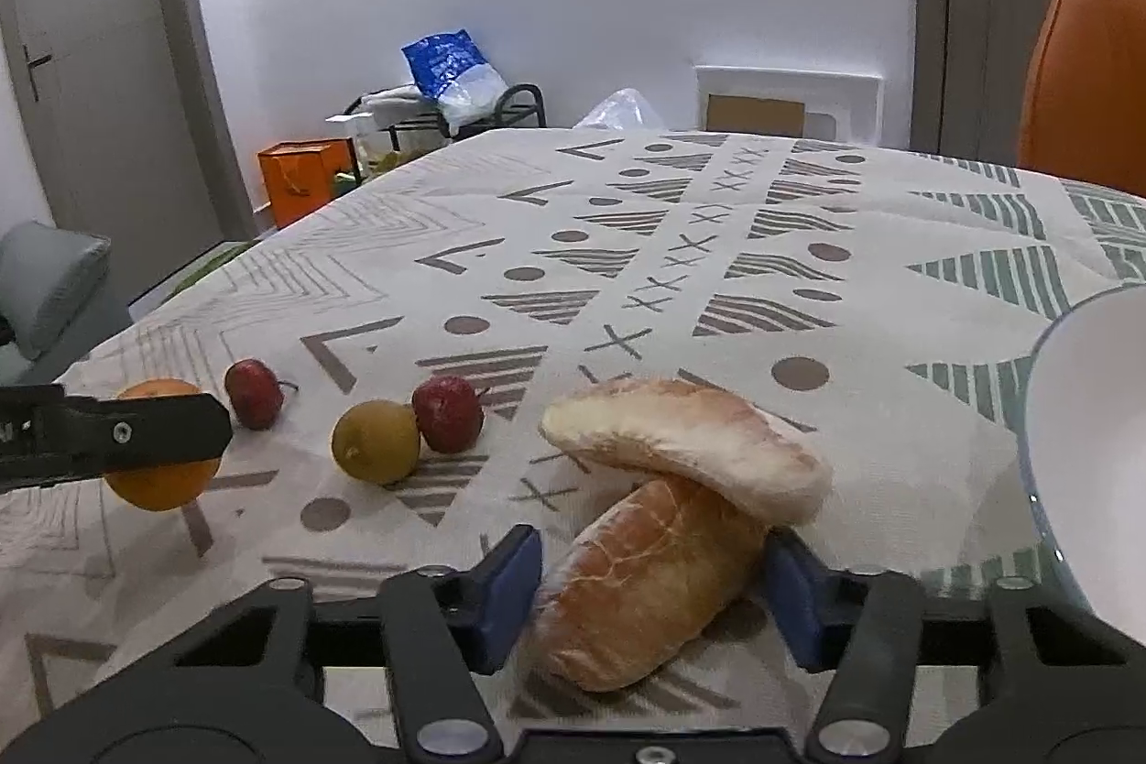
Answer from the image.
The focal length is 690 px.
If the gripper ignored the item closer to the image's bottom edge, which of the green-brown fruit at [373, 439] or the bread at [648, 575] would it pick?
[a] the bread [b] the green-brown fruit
b

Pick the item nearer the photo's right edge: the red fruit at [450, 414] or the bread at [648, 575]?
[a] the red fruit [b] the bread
b

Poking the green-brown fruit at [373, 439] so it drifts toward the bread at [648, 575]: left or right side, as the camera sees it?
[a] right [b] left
b

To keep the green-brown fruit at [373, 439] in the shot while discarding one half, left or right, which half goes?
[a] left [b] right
b

